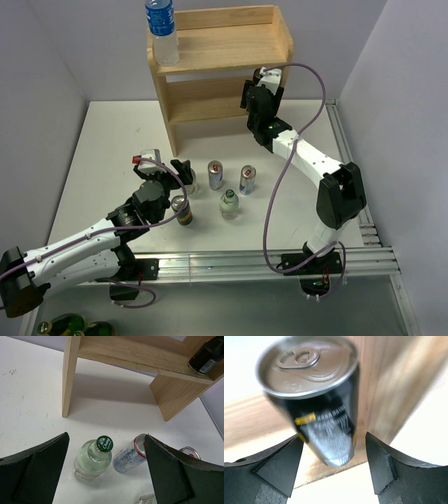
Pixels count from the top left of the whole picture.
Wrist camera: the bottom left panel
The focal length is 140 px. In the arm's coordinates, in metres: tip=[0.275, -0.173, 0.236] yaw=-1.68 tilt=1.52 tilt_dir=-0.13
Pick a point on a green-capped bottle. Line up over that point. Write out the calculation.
Green-capped bottle: pixel (93, 458)
Going straight down, the gripper lands at: (82, 469)
Error right in the picture: about 0.012 m
Error up in the picture: about 0.011 m
Picture right, in the arm's axes = (cos(yaw), sin(yaw)) = (cos(-1.68), sin(-1.68)) = (-0.109, -0.994)
Picture up, in the arm's axes = (-sin(yaw), cos(yaw)) = (0.994, -0.109)
Move = error right * picture right + error up * picture up = 0.012 * (-0.109, -0.994) + 0.011 * (0.994, -0.109) = (0.010, -0.013) m
New position = tip + move = (0.275, -0.173) + (0.010, -0.013) = (0.285, -0.186) m
Length of the move = sqrt(0.010^2 + (-0.013)^2) = 0.016 m
Already lined up (within 0.02 m)? 0.016 < 0.02, so yes
